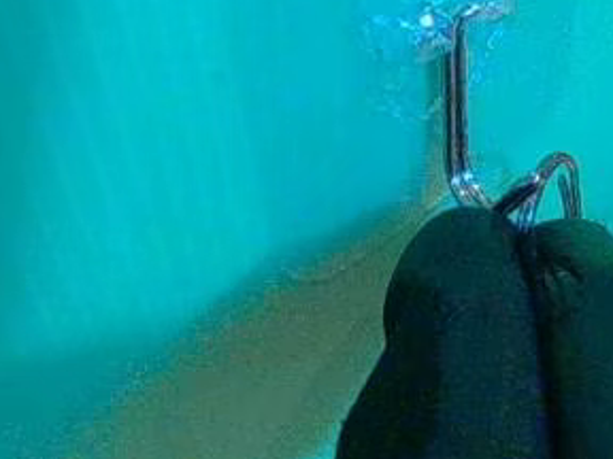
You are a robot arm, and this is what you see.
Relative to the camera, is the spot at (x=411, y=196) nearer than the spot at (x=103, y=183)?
No
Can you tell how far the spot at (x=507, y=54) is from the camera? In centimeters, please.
10.5
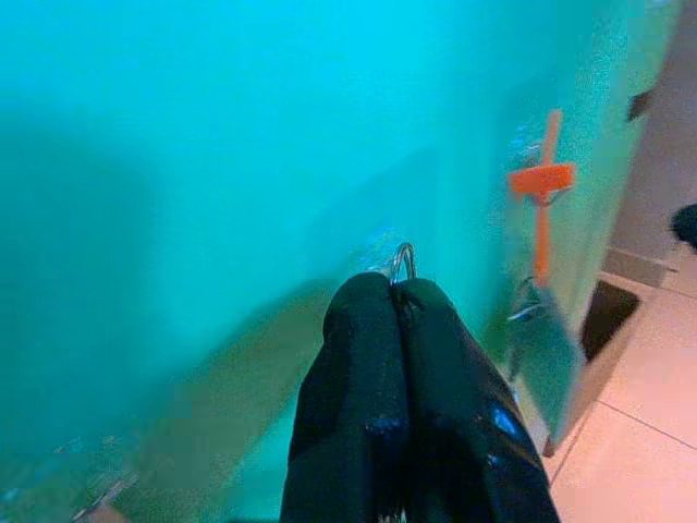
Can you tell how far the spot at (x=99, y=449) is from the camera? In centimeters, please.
7.7
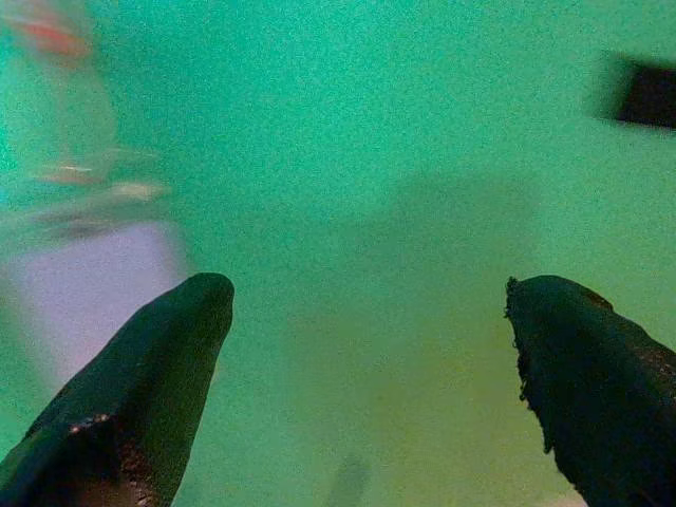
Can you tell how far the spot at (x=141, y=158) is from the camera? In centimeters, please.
15.5
